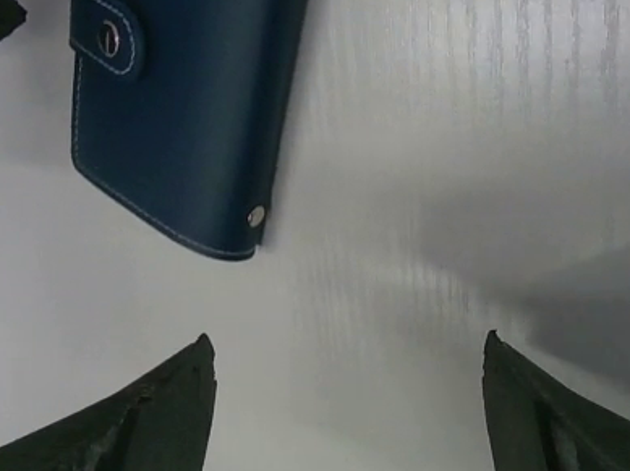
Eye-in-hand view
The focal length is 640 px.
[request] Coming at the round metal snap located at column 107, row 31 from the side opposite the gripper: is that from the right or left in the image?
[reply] Left
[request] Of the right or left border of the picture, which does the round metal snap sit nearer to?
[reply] Left
